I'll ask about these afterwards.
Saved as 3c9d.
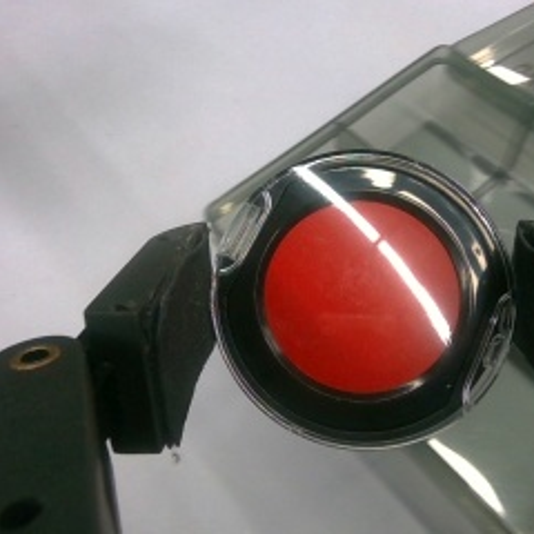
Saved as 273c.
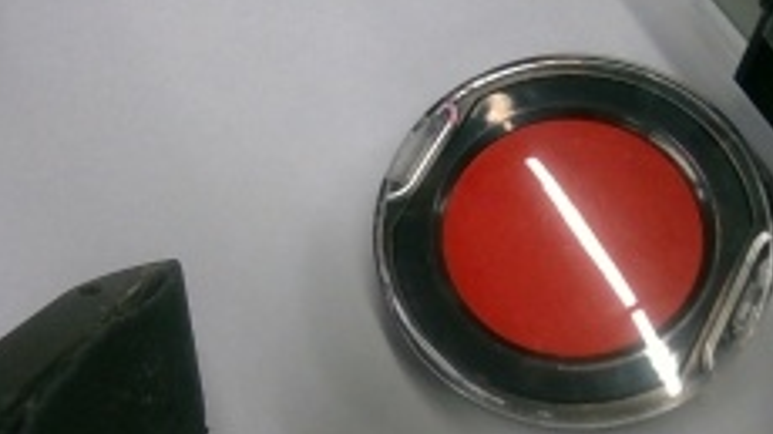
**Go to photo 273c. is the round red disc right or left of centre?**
Right.

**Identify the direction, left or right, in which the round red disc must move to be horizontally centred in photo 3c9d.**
Left.

